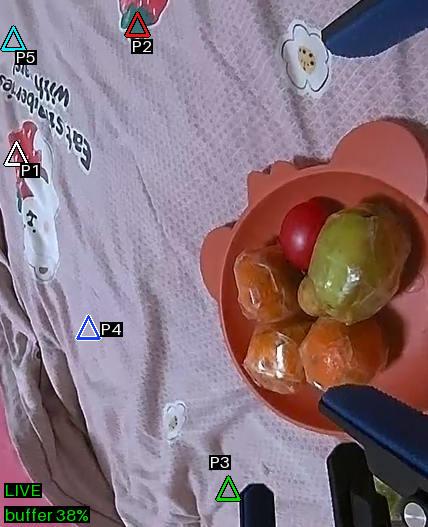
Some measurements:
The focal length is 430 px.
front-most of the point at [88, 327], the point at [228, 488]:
The point at [228, 488]
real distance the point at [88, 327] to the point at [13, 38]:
35 cm
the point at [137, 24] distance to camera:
26 cm
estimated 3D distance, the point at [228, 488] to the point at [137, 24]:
36 cm
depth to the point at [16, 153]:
44 cm
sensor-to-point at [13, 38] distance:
42 cm
